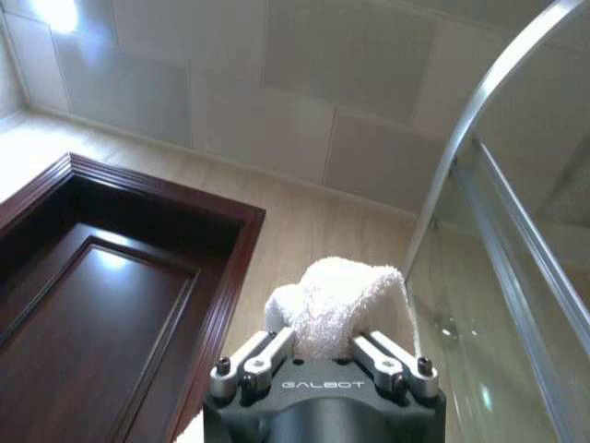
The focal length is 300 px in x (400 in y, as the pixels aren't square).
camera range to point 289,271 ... 79.1 cm
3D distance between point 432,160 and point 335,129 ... 29.7 cm
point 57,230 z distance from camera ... 81.7 cm
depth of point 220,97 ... 92.3 cm
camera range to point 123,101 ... 96.6 cm
